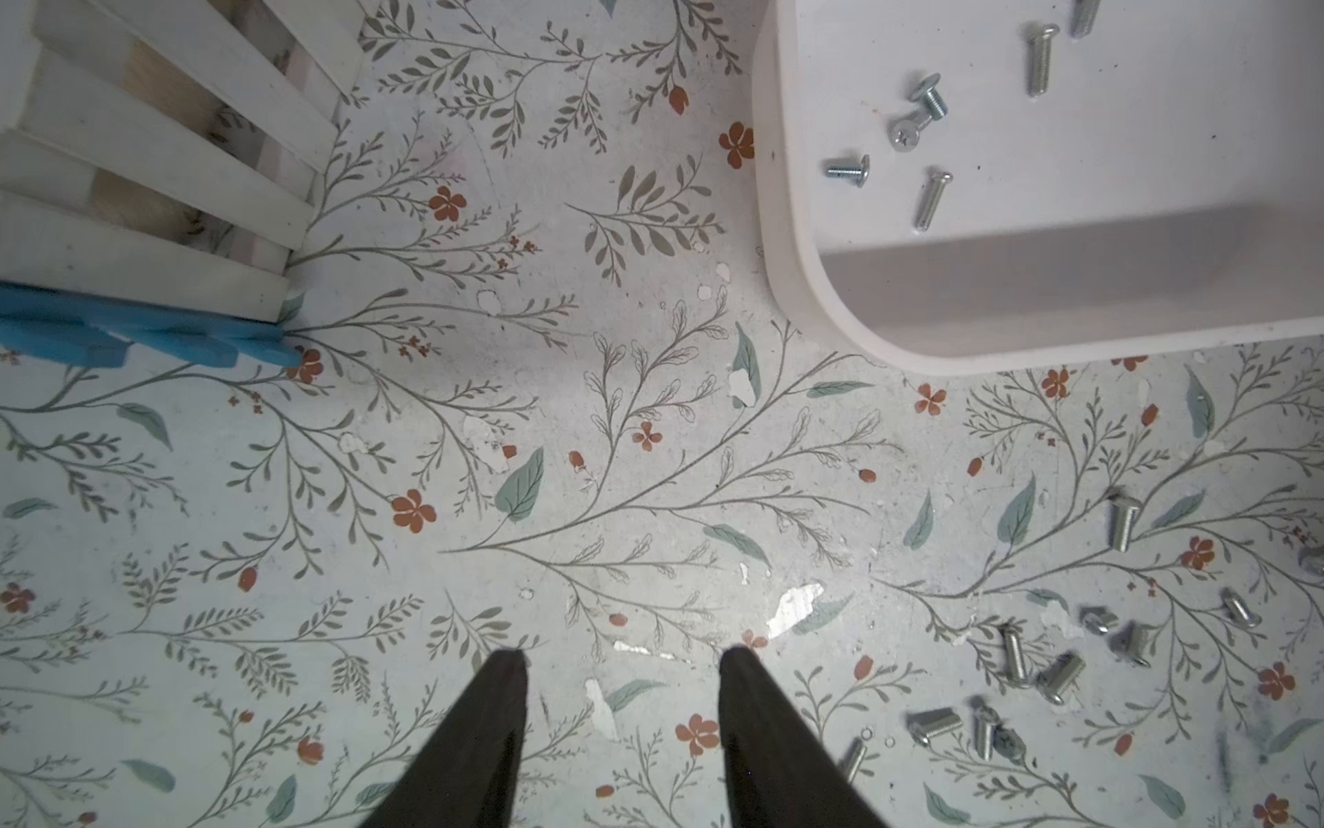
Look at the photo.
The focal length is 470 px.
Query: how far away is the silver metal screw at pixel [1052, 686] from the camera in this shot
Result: 21.3 cm
